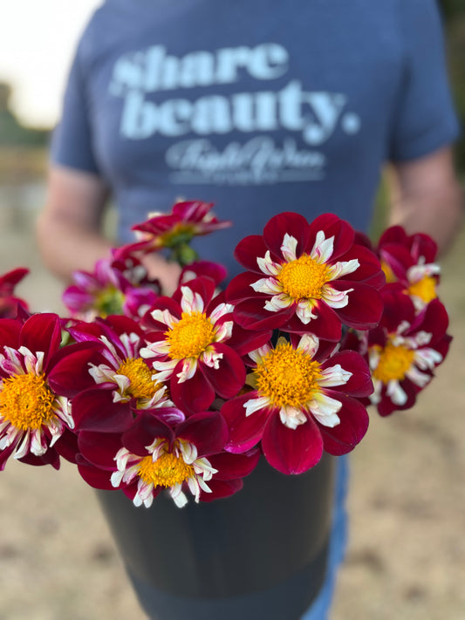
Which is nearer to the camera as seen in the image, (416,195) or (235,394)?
(235,394)

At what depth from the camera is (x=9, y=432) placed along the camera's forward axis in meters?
0.27

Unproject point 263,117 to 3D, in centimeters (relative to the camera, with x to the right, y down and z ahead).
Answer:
(4, -26, 71)

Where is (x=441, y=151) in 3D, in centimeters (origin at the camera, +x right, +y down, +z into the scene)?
(32, -24, 81)

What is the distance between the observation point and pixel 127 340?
11.4 inches

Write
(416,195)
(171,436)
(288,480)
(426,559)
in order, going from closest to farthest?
(171,436) < (288,480) < (416,195) < (426,559)

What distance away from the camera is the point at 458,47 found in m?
3.17

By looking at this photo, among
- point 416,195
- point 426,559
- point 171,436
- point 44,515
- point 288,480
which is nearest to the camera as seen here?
point 171,436

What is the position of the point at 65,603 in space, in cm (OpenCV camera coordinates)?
(-39, 68, 123)

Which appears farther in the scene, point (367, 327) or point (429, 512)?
point (429, 512)

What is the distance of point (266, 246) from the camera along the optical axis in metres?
0.28

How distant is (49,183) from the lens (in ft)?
3.09

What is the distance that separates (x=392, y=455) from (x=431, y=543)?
1.13 feet

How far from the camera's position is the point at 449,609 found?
1.17 metres

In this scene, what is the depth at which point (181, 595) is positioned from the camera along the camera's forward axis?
0.39 metres

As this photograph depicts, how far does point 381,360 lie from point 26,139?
7.72 meters

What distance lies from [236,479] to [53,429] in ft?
0.32

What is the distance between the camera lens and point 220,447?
26 cm

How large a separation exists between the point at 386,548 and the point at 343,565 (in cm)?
12

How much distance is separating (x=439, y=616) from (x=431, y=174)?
944 millimetres

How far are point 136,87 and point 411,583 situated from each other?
3.89 feet

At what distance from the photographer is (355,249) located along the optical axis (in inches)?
10.8

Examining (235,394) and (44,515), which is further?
(44,515)
